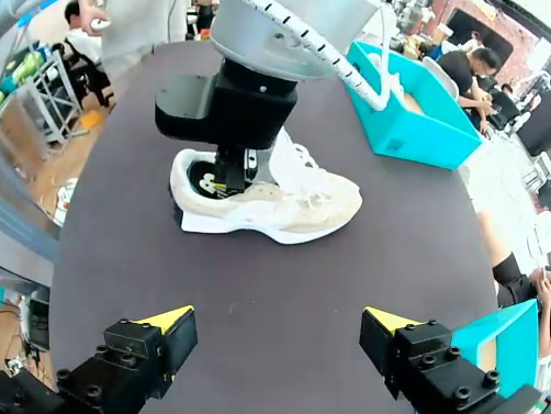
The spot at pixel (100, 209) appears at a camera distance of 0.33 m.
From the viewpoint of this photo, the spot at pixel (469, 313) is 0.33 m away.
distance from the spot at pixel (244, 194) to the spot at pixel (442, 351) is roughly 0.24 m
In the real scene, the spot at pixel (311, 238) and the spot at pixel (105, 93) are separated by 2.15 m, point to point.
